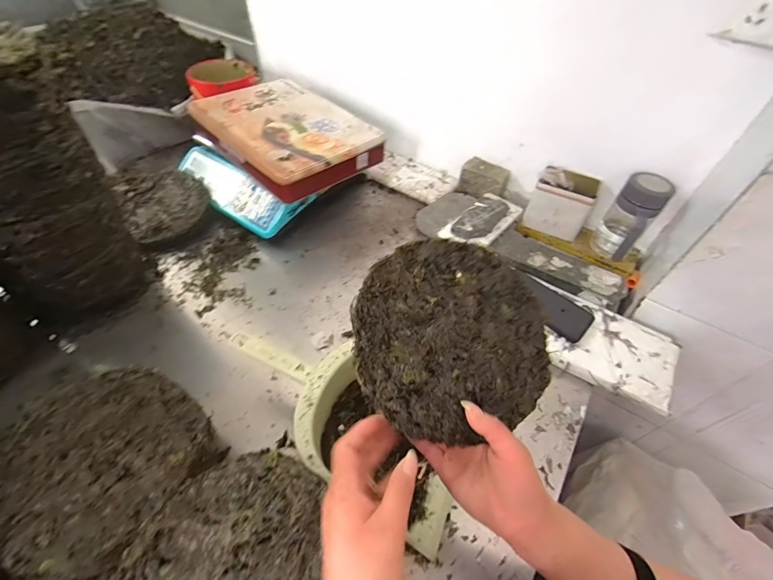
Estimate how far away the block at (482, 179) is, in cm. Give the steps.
Opposite edges: (460, 172), (506, 187)
True span ≈ 11.8 cm
Span in pixels = √((506 − 460)² + (187 − 172)²) = 48 px
Focal length ≈ 360 px
Depth = focal length × true span ÷ span in pixels = 360 × 11.8 ÷ 48 = 88.5 cm
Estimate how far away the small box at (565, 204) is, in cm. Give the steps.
Opposite edges: (572, 171), (549, 235)
True span ≈ 14.4 cm
Span in pixels = √((572 − 549)² + (235 − 171)²) = 68 px
Depth = focal length × true span ÷ span in pixels = 360 × 14.4 ÷ 68 = 76.2 cm
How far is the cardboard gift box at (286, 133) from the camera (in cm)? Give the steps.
Opposite edges: (188, 104), (382, 159)
True span ≈ 45.4 cm
Span in pixels = √((382 − 188)² + (159 − 104)²) = 202 px
Depth = focal length × true span ÷ span in pixels = 360 × 45.4 ÷ 202 = 80.9 cm
